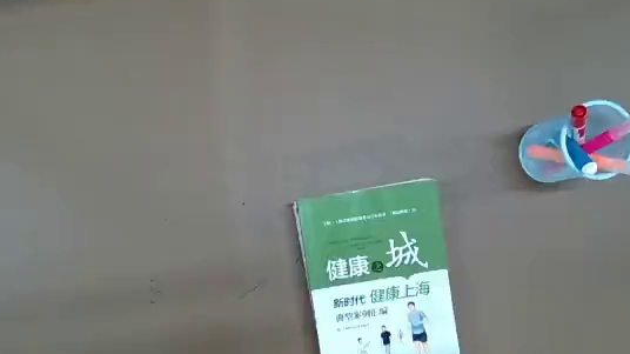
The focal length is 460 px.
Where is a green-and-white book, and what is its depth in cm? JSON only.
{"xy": [380, 280], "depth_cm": 56.3}
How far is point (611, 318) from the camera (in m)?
0.617
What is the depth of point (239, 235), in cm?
59.8
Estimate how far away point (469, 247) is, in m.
0.609
